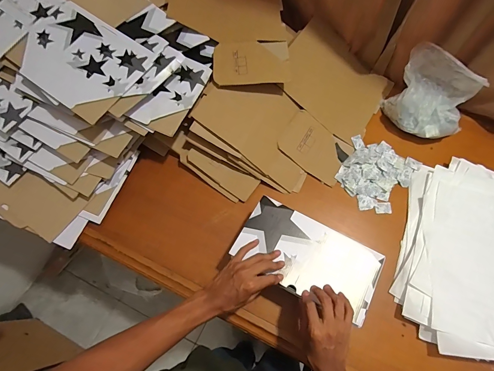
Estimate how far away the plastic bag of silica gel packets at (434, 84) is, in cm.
75.4
